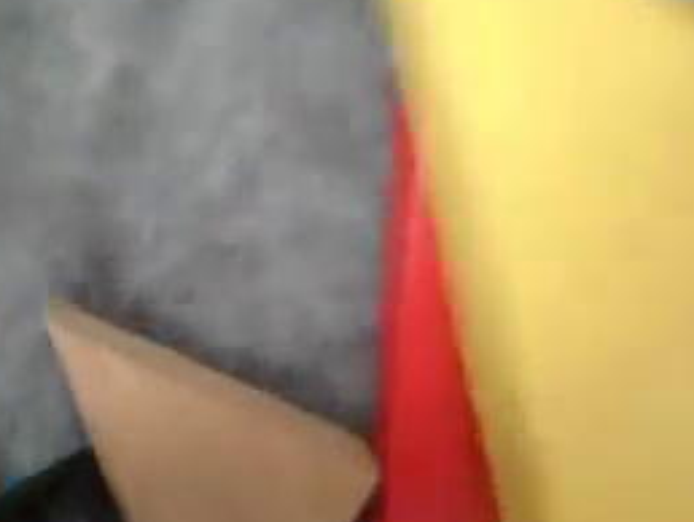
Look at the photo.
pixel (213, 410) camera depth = 0.112m
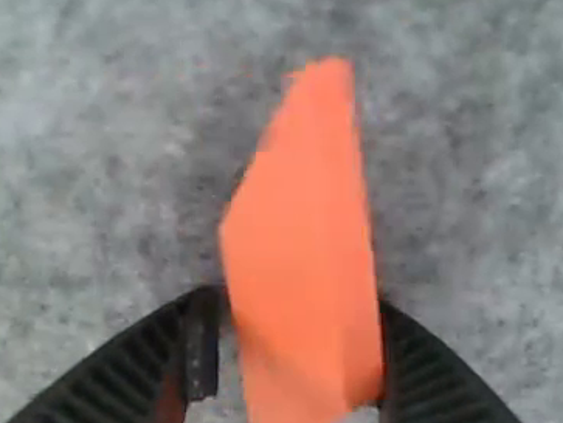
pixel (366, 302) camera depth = 0.105m
